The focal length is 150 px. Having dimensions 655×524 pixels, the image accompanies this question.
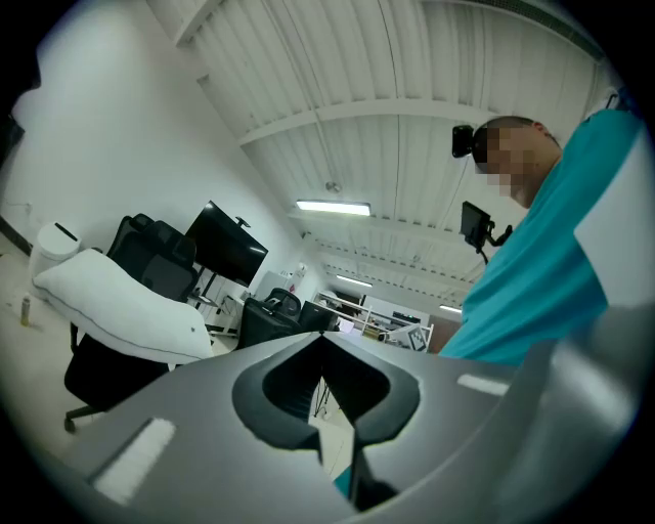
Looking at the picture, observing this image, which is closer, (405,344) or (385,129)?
(405,344)

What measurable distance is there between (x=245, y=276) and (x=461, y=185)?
306.3 cm

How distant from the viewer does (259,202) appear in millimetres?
2469

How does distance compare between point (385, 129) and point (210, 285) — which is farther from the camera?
point (210, 285)

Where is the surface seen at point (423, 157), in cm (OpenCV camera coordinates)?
(102.9, -109.2, 128.2)

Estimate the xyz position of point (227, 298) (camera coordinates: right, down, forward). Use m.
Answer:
(-1.616, 0.625, 2.281)

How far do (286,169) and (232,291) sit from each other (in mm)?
2185

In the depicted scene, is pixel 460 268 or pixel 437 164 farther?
pixel 460 268

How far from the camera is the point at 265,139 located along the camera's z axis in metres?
1.782

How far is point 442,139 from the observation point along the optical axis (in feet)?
3.379

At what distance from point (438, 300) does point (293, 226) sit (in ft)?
15.747

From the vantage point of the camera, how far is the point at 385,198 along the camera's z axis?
78.82 inches

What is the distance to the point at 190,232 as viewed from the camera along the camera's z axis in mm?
1336

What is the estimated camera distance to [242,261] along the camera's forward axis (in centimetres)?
205.0

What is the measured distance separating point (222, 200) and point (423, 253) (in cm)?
350.7

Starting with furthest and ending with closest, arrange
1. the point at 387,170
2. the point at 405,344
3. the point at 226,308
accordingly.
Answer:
the point at 226,308 → the point at 387,170 → the point at 405,344

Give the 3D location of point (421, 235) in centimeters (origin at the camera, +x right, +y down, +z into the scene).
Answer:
(143.5, -37.3, 208.0)

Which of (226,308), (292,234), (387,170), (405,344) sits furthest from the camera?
(292,234)

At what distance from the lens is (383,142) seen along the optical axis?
4.418 feet

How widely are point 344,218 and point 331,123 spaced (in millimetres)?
1482

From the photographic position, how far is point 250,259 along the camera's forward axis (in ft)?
7.128

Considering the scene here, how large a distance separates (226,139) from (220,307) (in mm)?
2565

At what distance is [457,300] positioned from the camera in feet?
11.930
